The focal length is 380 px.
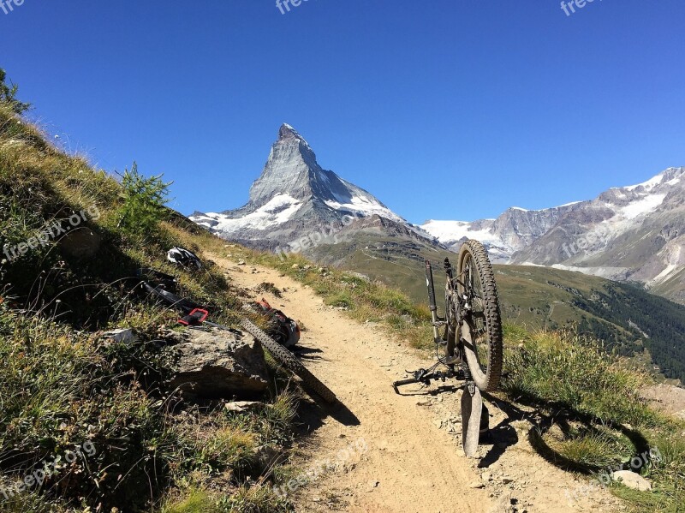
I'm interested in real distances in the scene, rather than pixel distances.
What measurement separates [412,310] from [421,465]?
9.73m

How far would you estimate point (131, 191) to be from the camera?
11.6 m

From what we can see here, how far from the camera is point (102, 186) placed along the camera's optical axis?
12773mm

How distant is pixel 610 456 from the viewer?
242 inches

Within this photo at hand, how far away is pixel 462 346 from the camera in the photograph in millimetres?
7770

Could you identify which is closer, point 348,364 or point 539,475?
point 539,475

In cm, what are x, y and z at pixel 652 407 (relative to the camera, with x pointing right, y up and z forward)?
(699, -339, 854)

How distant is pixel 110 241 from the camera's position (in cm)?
895

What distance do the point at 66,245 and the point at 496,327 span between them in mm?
7662

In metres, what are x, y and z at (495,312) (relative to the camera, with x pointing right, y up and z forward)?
(2.38, -0.87, 5.90)

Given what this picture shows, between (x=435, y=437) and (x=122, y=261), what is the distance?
7.64 m

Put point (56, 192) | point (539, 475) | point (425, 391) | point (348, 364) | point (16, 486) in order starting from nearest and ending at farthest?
point (16, 486) → point (539, 475) → point (56, 192) → point (425, 391) → point (348, 364)

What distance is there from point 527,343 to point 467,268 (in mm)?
3693

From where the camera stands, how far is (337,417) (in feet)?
25.5

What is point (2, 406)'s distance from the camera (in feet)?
12.2

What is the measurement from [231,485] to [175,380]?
6.13 feet

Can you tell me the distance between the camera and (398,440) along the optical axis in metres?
7.17

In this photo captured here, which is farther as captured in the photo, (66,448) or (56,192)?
(56,192)

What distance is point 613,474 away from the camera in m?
5.84

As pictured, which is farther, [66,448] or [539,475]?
[539,475]

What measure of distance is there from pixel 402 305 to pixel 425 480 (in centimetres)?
1068

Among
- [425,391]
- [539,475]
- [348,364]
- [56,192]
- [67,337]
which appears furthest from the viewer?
[348,364]

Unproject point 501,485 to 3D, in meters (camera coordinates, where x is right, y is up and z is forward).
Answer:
(2.52, -3.63, 6.02)
